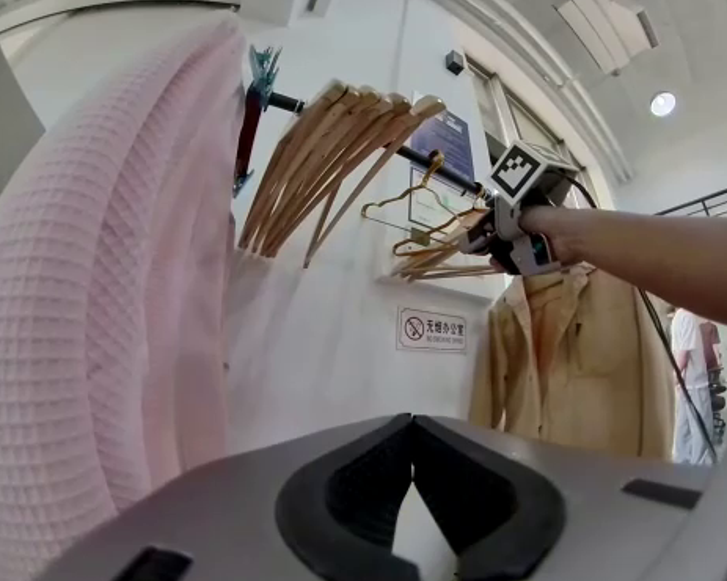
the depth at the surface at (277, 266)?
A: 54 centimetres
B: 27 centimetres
A
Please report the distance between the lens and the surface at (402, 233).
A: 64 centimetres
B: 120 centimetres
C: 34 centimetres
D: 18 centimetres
A
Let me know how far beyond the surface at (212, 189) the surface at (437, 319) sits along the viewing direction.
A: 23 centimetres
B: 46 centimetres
B
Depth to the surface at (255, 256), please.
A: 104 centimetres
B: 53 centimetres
B
